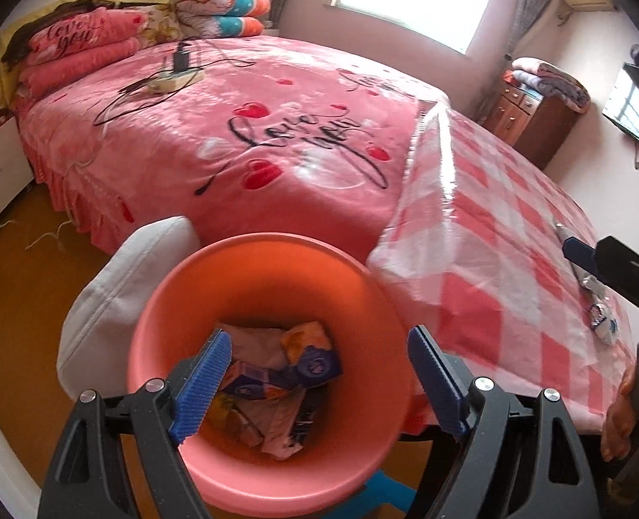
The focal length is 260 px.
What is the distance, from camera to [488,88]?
1.757 m

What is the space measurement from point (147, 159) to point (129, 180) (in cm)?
5.1

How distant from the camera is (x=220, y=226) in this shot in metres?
0.313

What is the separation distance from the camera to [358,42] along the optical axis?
1939 mm

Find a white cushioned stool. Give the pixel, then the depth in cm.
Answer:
(109, 299), 19.0 cm

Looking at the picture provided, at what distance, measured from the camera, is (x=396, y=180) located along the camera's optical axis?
403mm

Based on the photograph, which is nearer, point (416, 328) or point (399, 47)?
point (416, 328)

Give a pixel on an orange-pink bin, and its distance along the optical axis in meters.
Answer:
(181,307), 0.193 meters

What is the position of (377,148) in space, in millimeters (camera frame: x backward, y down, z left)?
(-452, -206, -109)

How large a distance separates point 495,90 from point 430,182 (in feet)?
8.581

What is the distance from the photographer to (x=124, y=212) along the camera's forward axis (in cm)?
38.0

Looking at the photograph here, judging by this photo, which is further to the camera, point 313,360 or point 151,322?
point 313,360

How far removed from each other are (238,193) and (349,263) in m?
0.171

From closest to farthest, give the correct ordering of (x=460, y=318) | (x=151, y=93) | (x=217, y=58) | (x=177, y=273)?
(x=460, y=318) → (x=177, y=273) → (x=151, y=93) → (x=217, y=58)

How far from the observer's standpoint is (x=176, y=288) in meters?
0.180

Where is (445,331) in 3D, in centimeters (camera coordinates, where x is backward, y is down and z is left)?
(-13.7, 4.2, -7.3)

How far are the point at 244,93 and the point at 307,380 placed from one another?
2.007 feet

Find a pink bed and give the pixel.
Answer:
(259,123)

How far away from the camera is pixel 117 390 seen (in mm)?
192

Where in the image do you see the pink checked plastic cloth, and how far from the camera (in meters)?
(494, 247), 0.193 meters

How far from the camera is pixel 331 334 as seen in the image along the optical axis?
0.296m
